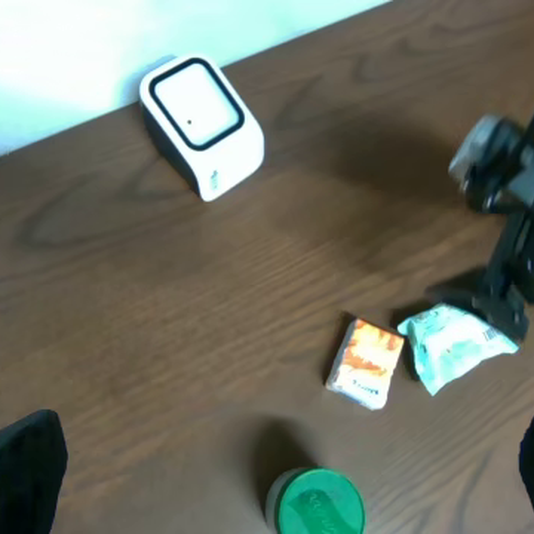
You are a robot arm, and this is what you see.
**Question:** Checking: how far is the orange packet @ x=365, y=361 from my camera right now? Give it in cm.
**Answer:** 45.9 centimetres.

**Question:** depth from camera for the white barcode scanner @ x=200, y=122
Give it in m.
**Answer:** 0.480 metres.

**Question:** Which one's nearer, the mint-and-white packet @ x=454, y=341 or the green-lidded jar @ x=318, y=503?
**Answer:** The green-lidded jar.

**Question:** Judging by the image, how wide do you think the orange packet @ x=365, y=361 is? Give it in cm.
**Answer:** 5.7 centimetres.

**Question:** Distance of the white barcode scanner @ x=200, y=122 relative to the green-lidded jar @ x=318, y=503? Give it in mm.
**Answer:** 360 millimetres.

